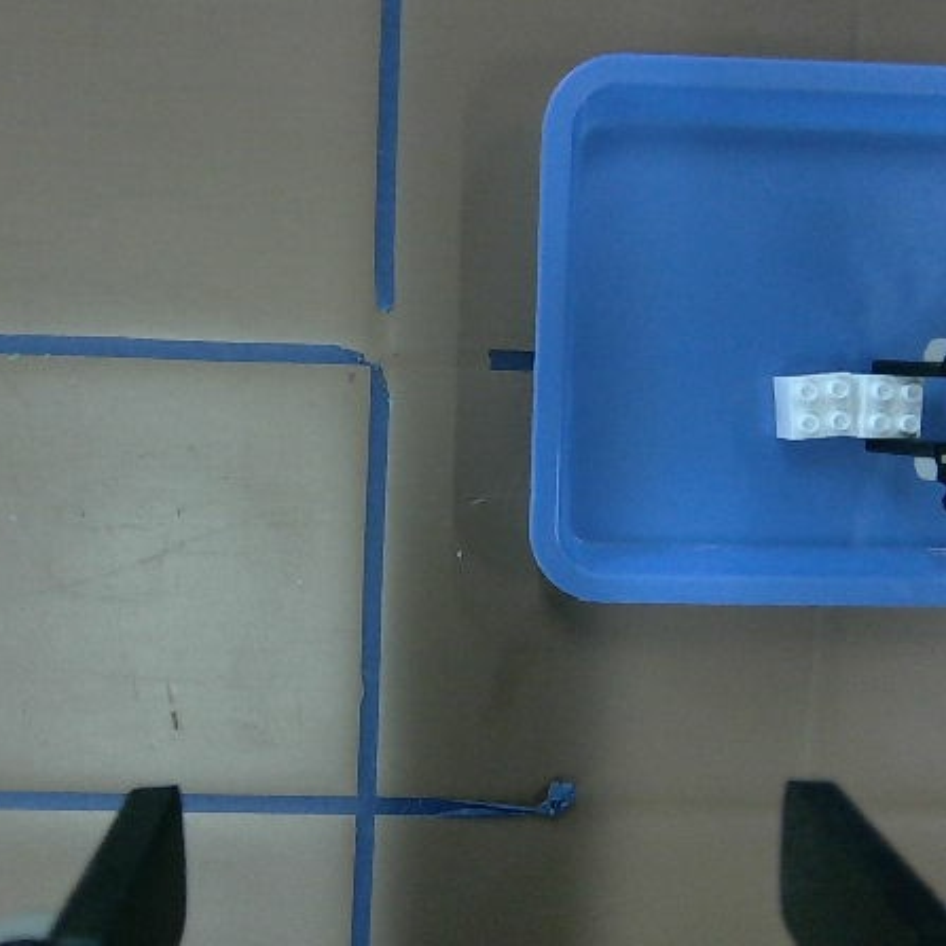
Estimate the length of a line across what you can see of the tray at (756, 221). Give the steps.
Physical size ≈ 26.4 cm
Edges: (807, 62), (807, 602)
Size in pixels = 602 - 62 = 540 px
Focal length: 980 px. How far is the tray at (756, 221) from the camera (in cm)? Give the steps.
Distance = focal length * physical size / size in pixels = 980 * 26.4 / 540 = 47.9 cm
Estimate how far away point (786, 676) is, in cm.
52.8
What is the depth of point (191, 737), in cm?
52.1
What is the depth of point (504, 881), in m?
0.533
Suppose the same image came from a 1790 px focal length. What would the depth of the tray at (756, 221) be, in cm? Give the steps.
Distance = focal length * physical size / size in pixels = 1790 * 26.4 / 540 = 87.5 cm
